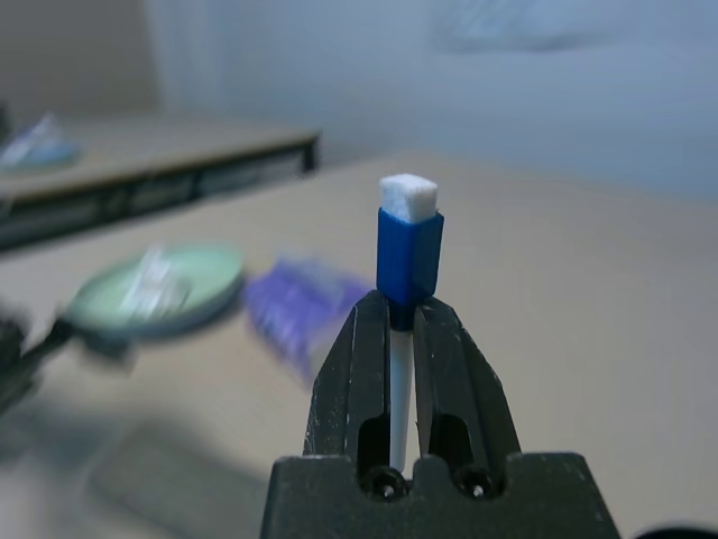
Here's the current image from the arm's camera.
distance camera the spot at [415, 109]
The camera is 163.7 cm from the spot at [415, 109].
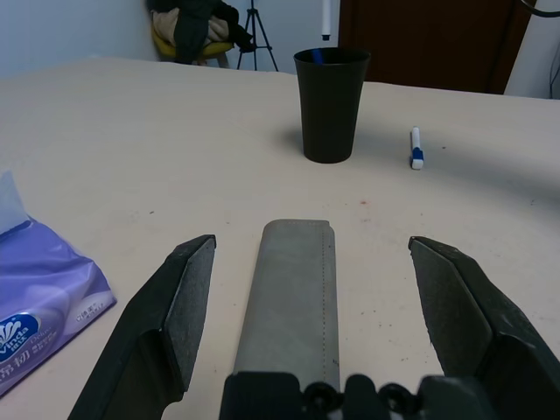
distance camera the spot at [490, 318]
The camera is 7.5 cm from the spot at [490, 318].
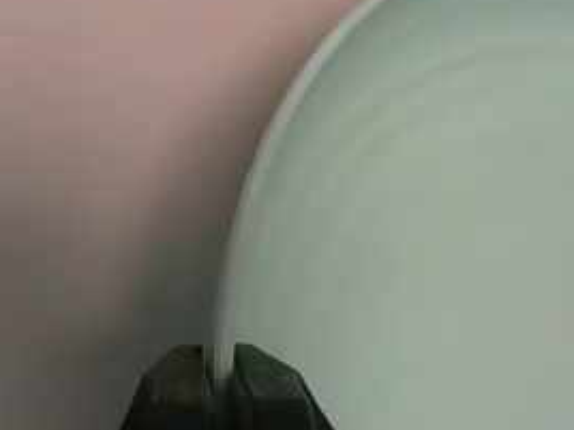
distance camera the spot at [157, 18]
The camera is 18.0 cm from the spot at [157, 18].
